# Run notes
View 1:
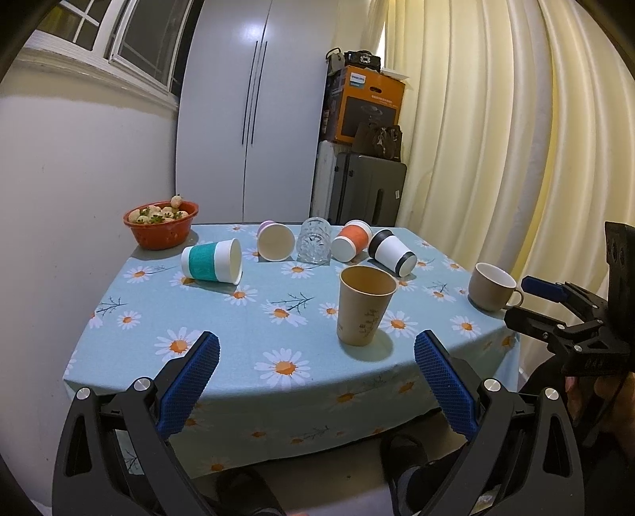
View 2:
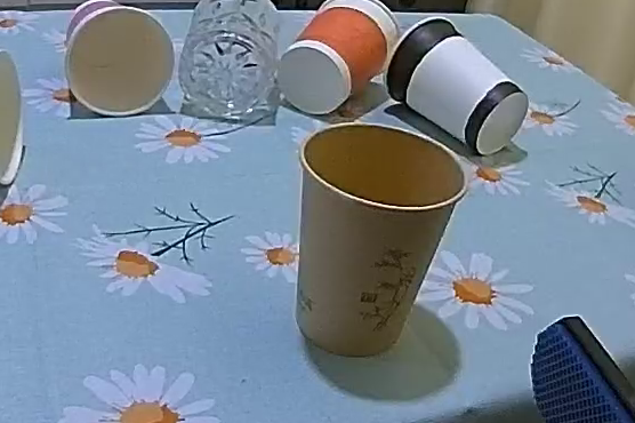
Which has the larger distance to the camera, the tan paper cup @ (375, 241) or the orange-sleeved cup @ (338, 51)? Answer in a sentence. Comparing how far the tan paper cup @ (375, 241) and the orange-sleeved cup @ (338, 51) are from the camera, the farther is the orange-sleeved cup.
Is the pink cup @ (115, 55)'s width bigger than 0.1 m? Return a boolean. False
